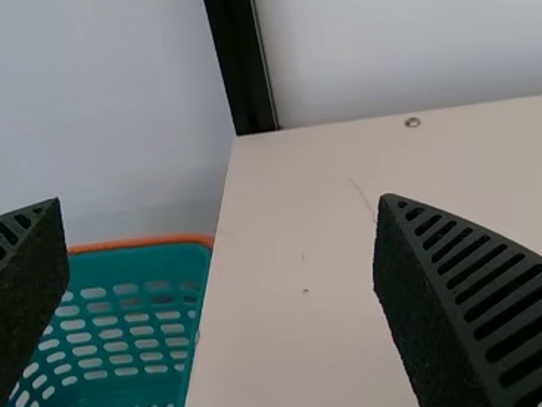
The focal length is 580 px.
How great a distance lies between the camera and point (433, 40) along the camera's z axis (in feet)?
1.812

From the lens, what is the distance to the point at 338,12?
53.7cm

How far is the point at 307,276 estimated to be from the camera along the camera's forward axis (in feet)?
1.299

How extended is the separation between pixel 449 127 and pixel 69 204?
444mm

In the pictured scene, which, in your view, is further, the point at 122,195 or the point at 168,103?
the point at 122,195

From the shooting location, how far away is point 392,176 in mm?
470

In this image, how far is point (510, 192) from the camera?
429 millimetres

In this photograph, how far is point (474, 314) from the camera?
9.5 centimetres

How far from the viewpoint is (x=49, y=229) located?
0.122 meters

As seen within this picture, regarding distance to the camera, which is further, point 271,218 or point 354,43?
point 354,43

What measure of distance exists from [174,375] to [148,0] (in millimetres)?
381

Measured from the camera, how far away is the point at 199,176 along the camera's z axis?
0.660 meters

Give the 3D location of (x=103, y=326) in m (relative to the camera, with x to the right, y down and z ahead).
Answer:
(-0.171, 0.126, 0.582)

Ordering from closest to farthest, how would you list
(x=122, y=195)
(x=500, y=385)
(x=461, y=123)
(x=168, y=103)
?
(x=500, y=385) → (x=461, y=123) → (x=168, y=103) → (x=122, y=195)

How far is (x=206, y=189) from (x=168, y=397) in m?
0.234

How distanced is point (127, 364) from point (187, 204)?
7.69 inches

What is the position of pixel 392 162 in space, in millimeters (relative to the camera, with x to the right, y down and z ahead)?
(102, -34, 485)

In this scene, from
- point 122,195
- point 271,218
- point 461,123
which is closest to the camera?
point 271,218

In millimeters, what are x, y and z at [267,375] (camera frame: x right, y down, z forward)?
(-2, 101, 337)

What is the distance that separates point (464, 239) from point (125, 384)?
0.577 metres

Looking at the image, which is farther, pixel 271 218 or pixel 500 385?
pixel 271 218

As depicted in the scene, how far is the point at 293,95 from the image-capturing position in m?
0.588
